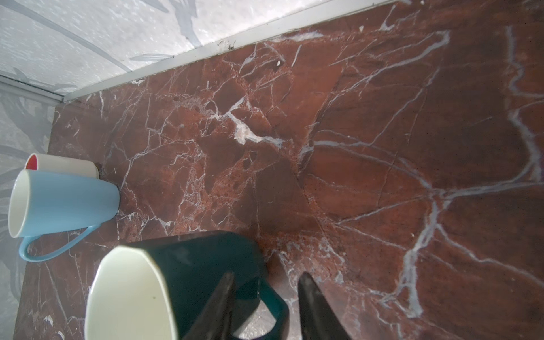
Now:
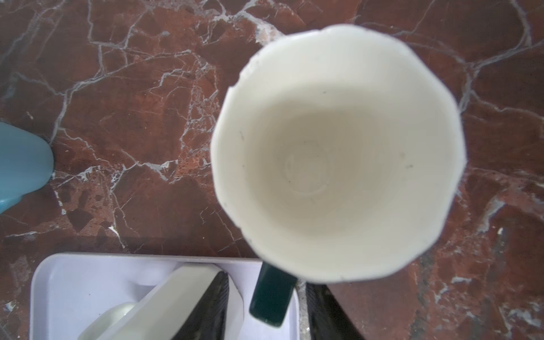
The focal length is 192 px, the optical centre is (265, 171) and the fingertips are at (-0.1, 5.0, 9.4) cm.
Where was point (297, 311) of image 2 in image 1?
out of view
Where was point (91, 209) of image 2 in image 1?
[129, 241]
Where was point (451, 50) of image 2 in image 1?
[415, 171]
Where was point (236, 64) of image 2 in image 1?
[219, 154]
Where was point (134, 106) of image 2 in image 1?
[159, 176]
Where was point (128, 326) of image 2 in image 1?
out of view
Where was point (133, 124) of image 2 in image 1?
[157, 188]
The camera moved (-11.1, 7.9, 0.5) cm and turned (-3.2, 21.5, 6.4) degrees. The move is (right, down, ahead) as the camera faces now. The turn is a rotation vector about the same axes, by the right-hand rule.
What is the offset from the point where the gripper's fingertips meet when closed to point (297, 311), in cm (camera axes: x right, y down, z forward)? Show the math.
Match in image 1: out of view, so can't triangulate
Depth ~ 16.4 cm
Right of the camera ~ 2.8 cm
Down from the camera ~ 11.2 cm
Offset = (right, down, depth) - fingertips = (2.8, 11.2, 16.4) - (-0.1, 5.0, 9.4) = (2.9, 6.2, 7.0) cm
Between the fingers? no
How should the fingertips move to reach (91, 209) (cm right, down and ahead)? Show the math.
Match in image 1: (129, 241)
Lens distortion: small
Corrected for the turn = (129, 241) rotated by (3.2, -21.5, -6.4) degrees = (-6, 284)
Disparity in x = -6 - 91 = -97 px
Pixels from centre = -6 - 265 = -271 px
Depth = (focal length * move right - pixels from centre * move ahead) / disparity = (192 * (-11.1) - (-271) * 0.5) / (-97) = (-2131.2 - (-135.5)) / (-97) = -1995.7 / (-97) = 20.6 cm
Right of the camera ~ -18.6 cm
Down from the camera ~ 3.8 cm
Offset = (right, down, depth) - fingertips = (-18.6, 3.8, 20.6) - (-0.1, 5.0, 9.4) = (-18.5, -1.2, 11.2) cm
Between the fingers? no
